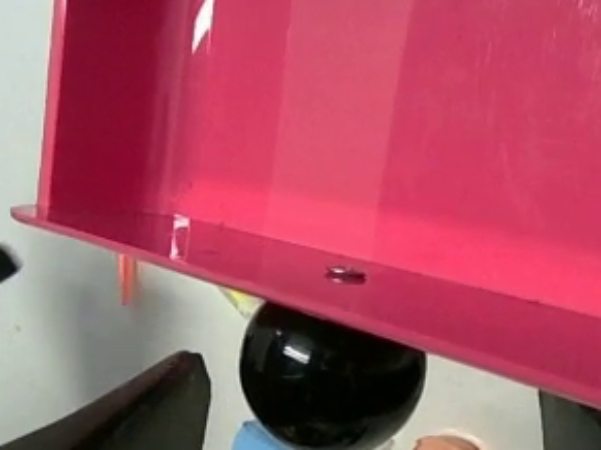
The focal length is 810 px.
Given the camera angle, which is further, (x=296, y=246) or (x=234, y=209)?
(x=234, y=209)

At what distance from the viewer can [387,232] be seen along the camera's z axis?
0.490ft

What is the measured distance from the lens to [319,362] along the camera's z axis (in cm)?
12.6

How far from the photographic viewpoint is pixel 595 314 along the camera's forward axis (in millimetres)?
118

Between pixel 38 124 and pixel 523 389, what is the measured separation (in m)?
0.400

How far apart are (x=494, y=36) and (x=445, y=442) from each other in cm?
18.5

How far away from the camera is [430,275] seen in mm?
141

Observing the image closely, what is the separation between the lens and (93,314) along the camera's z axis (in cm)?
49.1

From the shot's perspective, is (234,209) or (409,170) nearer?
(409,170)

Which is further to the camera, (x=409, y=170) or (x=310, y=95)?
(x=310, y=95)

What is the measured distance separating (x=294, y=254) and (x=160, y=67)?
0.068m

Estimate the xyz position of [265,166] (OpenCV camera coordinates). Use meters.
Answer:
(-0.007, -0.012, 0.176)

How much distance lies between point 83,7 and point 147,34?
0.015 metres

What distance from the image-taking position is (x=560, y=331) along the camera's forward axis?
0.106m

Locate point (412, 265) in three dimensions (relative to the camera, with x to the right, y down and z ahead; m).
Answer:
(0.020, 0.007, 0.145)

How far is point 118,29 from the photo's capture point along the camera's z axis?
0.190 metres

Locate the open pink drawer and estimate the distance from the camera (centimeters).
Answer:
(531, 87), 12.9 centimeters

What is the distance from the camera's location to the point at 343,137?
0.522ft
